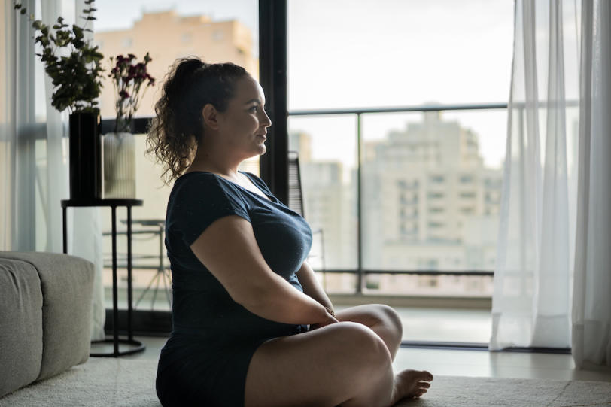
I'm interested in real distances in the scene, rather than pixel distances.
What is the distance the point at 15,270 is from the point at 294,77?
289 cm

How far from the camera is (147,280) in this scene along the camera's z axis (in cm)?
316

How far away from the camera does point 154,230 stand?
9.90ft

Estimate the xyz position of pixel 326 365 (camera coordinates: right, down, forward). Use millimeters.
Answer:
(46, 360, 1428)

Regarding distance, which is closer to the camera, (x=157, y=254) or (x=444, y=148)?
(x=157, y=254)

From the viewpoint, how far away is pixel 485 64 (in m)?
4.40

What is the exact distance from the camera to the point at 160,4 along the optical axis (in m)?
2.98

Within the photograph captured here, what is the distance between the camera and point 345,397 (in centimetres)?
148

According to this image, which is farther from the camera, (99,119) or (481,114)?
(481,114)

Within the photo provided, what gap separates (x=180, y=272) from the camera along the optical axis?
1.55m

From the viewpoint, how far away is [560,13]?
96.7 inches

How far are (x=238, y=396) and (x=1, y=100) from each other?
208 centimetres

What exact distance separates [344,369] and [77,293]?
1175 millimetres

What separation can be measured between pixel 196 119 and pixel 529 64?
1.46m

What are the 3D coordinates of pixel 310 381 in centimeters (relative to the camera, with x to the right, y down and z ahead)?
(1, 39, 143)

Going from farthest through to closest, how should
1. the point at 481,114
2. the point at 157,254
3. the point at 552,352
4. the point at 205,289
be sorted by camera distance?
the point at 481,114
the point at 157,254
the point at 552,352
the point at 205,289

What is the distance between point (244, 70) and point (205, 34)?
53.8 inches

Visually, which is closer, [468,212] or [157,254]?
[157,254]

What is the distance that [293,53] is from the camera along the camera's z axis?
4477 millimetres

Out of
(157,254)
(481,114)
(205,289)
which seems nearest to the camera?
(205,289)

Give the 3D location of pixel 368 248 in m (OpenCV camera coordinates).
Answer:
(0.41, 0.29, 4.19)

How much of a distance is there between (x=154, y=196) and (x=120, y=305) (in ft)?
1.84

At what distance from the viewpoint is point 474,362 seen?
8.00ft
